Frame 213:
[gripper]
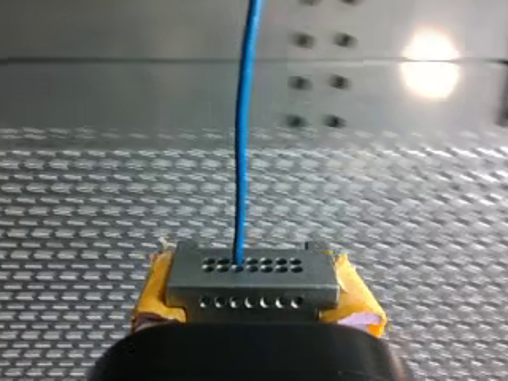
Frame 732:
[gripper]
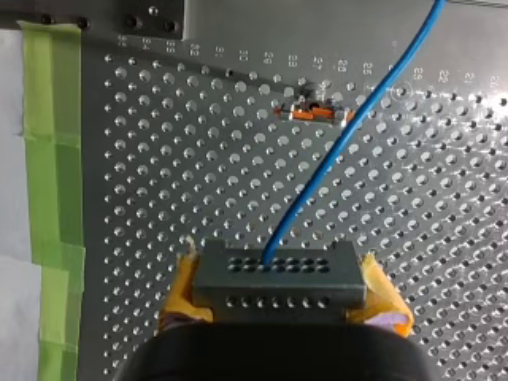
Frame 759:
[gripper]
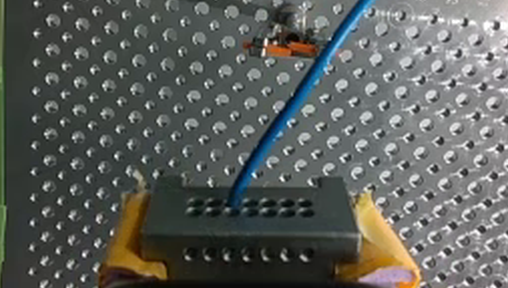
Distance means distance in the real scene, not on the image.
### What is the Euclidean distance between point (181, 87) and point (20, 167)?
134 mm

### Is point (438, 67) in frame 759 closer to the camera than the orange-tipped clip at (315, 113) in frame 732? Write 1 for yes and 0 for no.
0

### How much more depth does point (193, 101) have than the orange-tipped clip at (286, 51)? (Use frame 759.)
171 mm

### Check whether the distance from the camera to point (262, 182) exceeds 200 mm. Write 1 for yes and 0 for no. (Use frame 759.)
1

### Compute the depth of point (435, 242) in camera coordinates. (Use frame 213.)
408 mm

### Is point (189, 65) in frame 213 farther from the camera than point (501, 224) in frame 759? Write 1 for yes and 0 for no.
0

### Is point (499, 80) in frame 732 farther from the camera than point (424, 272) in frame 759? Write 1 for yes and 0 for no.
0

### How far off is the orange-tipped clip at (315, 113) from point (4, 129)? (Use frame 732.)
314 mm

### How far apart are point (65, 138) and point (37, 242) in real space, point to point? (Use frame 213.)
94 mm

